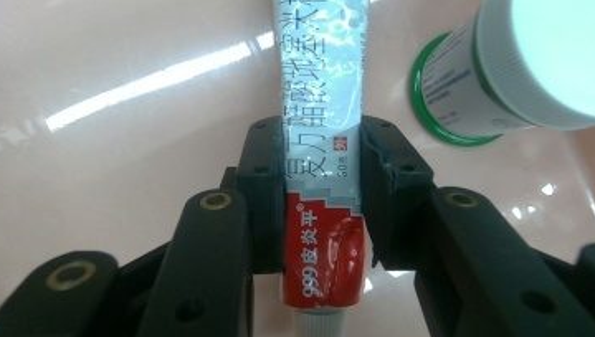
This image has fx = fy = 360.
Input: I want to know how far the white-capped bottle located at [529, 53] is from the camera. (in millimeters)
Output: approx. 68mm
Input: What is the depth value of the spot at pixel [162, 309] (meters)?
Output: approx. 0.052m
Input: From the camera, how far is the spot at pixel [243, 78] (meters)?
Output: approx. 0.118m
